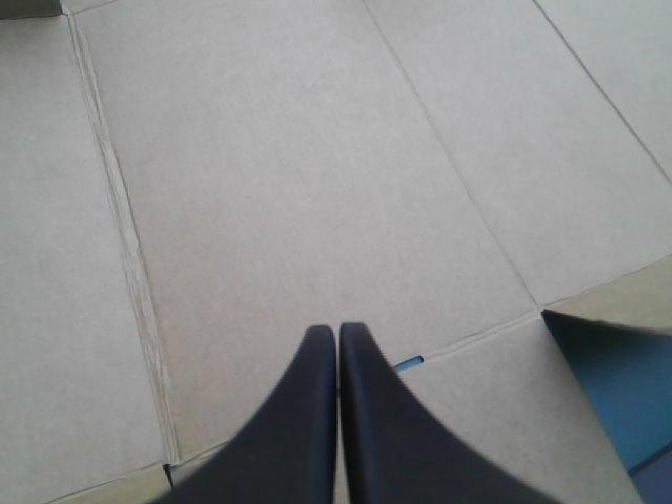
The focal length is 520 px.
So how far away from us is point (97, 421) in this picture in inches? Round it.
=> Around 9 in
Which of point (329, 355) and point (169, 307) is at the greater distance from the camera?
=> Point (169, 307)
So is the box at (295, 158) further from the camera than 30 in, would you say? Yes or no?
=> No
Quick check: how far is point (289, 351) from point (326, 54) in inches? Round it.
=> Around 7 in
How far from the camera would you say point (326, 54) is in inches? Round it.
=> Around 13 in
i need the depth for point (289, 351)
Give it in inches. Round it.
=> Around 10 in
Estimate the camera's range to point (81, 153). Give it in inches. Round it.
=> Around 12 in
